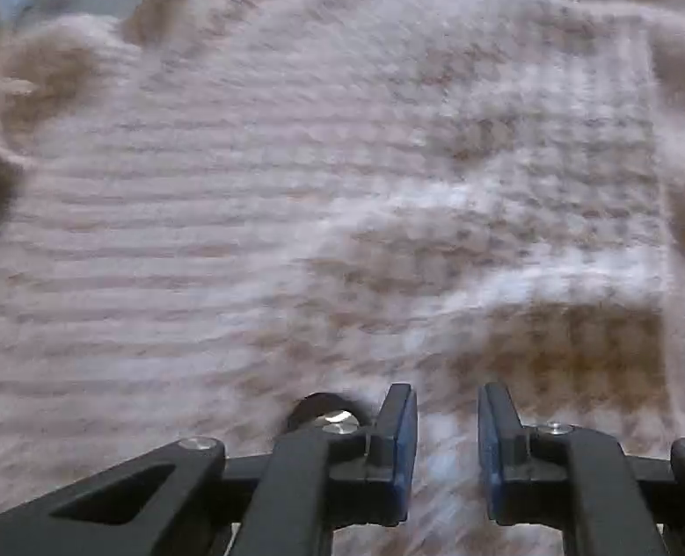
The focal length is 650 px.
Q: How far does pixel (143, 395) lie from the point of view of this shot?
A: Around 21.0 cm
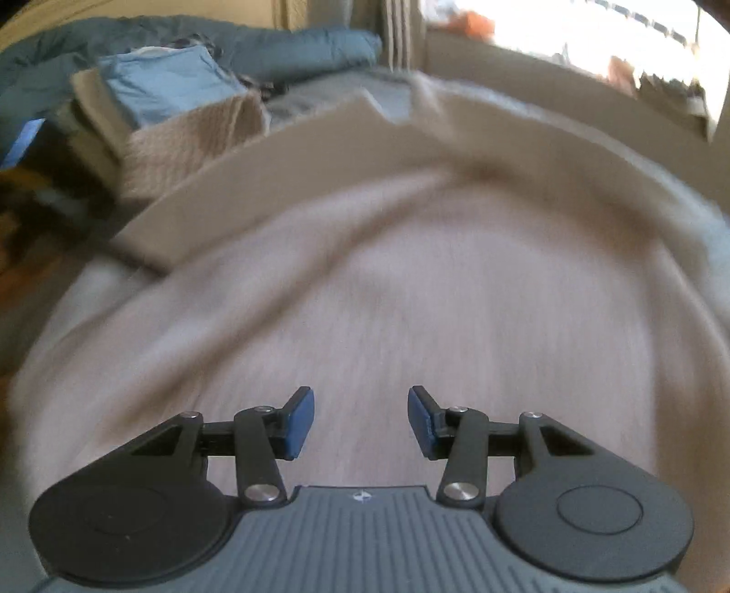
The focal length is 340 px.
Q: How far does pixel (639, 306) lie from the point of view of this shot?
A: Around 22.5 cm
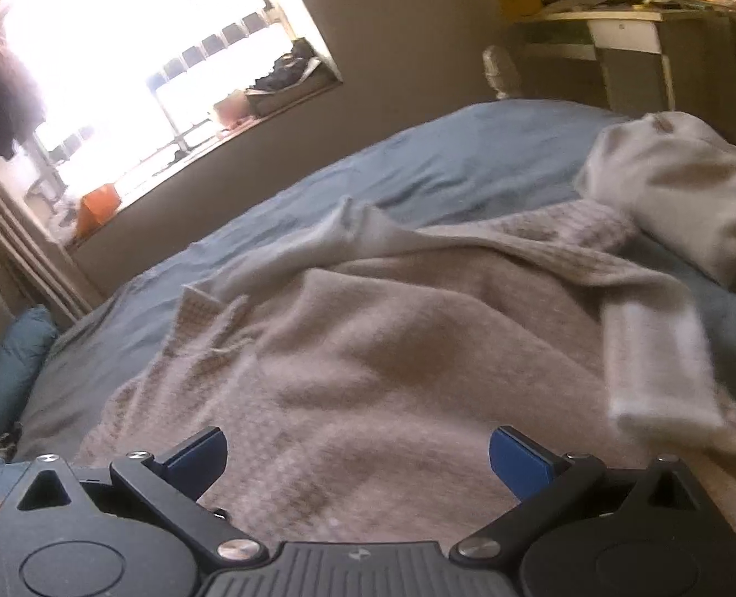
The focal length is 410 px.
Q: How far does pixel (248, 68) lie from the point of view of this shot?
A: Around 194.0 cm
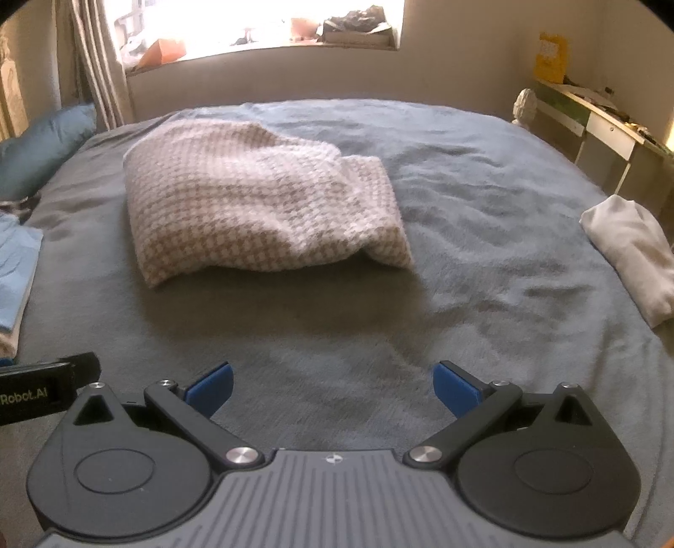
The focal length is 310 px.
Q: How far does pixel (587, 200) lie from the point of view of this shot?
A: Around 51.3 cm
